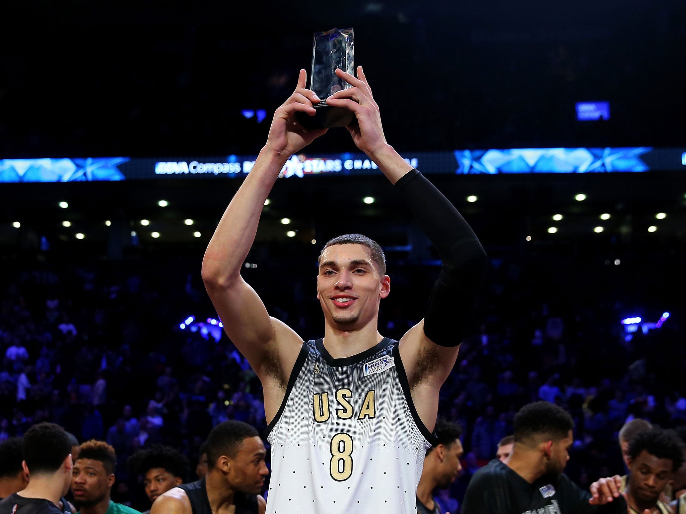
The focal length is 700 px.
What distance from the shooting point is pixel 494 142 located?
1538 cm

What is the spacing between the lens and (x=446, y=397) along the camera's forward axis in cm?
1112

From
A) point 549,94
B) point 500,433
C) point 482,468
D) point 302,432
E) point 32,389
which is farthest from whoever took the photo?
point 549,94

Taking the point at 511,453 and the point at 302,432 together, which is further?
the point at 511,453

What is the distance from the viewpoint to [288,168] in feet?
50.4

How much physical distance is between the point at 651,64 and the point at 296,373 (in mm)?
17382

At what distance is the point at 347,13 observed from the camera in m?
16.0

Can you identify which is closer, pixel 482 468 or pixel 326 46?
pixel 326 46

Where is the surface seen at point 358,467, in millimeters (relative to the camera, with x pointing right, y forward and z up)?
(47, 2107, -636)

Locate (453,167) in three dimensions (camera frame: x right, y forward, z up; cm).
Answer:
(240, 1511, 193)

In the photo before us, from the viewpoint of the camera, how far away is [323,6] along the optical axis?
1587cm

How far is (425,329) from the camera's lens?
2180 mm

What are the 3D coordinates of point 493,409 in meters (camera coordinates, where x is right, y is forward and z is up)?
(2.23, 10.34, -2.26)

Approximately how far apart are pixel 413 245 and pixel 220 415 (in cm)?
852

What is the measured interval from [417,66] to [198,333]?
333 inches

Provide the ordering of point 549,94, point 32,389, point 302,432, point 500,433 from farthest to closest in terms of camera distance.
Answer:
point 549,94 → point 32,389 → point 500,433 → point 302,432

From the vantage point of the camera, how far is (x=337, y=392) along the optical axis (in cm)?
226

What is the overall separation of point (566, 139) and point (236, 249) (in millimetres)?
14271

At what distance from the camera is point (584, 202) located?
17156mm

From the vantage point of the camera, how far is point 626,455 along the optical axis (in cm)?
435

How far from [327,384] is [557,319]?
11891 mm

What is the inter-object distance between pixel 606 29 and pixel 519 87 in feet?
9.27

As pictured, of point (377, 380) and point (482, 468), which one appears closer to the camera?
point (377, 380)
